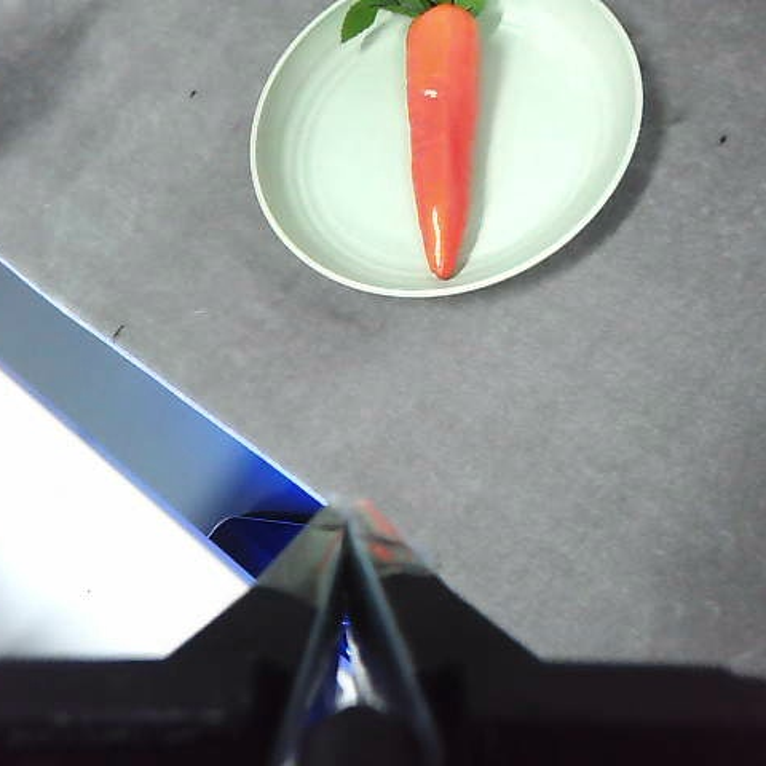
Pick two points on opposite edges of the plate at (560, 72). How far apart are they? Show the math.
Physical size ≈ 19.4 cm
Edges: (251, 148), (634, 148)
Size in the image = 634 − 251 = 383 px
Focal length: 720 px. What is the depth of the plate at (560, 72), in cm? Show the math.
Distance = focal length × physical size ÷ size in the image = 720 × 19.4 ÷ 383 = 36.5 cm
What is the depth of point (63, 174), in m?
0.449
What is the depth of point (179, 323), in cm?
39.7
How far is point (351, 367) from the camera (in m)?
0.364
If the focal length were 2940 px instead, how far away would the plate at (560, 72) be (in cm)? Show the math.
Distance = focal length × physical size ÷ size in the image = 2940 × 19.4 ÷ 383 = 148.9 cm
